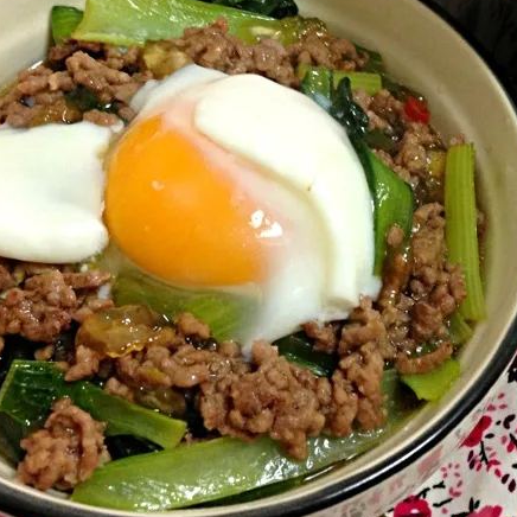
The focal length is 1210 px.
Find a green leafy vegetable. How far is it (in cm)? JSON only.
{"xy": [218, 468], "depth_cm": 23.6}
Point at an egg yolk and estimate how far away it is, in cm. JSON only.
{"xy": [183, 210], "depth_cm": 25.3}
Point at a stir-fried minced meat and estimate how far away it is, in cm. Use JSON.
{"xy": [63, 448], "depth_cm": 23.1}
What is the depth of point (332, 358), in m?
0.257
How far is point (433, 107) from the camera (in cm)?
29.6
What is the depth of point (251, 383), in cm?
24.2
